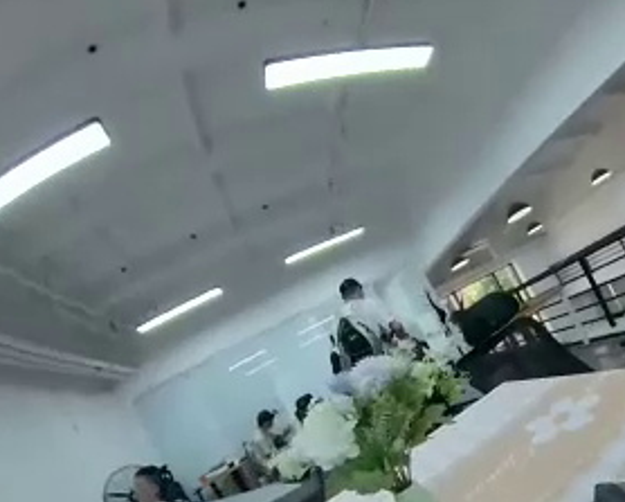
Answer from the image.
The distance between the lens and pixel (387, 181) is 601 cm.
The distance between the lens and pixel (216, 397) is 572 cm.
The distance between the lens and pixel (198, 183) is 455 cm.
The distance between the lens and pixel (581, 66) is 234 cm.
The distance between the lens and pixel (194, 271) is 625 cm.
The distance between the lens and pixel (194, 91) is 334 cm.
